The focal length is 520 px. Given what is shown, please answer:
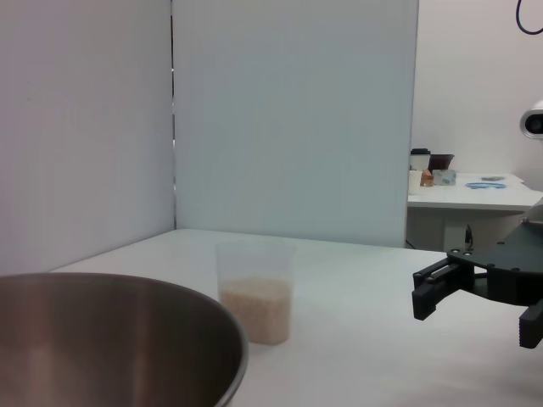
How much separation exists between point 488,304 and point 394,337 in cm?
14.0

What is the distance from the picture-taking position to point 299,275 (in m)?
0.63

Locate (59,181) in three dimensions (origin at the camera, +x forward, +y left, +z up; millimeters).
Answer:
(636, 251, 30)

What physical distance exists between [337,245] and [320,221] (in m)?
0.05

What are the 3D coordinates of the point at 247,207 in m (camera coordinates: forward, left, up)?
(0.854, 0.031, -0.003)

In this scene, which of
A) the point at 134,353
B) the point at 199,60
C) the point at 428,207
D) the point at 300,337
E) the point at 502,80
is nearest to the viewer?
the point at 134,353

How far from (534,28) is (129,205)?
2.00 metres

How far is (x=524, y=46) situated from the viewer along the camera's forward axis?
2.13 m

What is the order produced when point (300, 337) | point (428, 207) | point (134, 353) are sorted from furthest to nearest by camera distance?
point (428, 207), point (300, 337), point (134, 353)

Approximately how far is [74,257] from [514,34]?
208.5 cm

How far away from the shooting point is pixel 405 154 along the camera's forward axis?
0.76 metres

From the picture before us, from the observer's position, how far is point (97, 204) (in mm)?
707

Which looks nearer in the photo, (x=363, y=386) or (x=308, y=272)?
(x=363, y=386)

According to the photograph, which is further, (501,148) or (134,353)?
(501,148)

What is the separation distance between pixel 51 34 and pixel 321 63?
374mm

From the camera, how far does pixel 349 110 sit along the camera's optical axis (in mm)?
772

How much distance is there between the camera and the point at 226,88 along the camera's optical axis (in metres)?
0.84

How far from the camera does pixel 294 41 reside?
0.79 m

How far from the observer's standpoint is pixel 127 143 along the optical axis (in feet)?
2.49

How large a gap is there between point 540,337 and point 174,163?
69.9cm

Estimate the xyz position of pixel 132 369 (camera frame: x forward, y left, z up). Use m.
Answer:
(0.344, 0.088, -0.108)

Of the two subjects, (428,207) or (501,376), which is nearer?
(501,376)

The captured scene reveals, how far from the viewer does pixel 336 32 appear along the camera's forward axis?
76.1 centimetres
